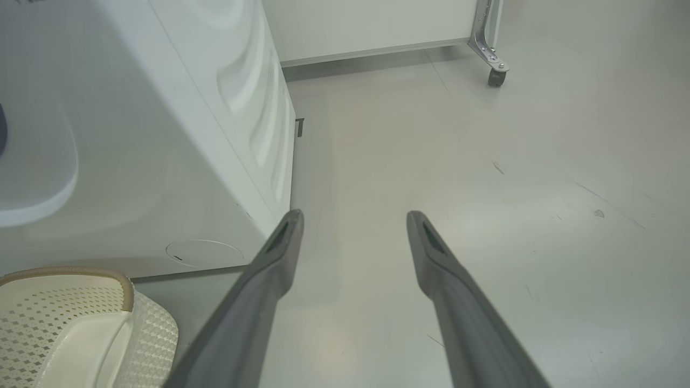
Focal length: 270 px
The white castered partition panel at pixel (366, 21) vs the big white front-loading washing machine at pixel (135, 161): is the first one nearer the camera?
no

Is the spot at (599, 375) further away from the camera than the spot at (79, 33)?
yes

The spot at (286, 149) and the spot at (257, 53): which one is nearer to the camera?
spot at (257, 53)

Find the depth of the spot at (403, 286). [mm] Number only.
445

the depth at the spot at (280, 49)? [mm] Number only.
802

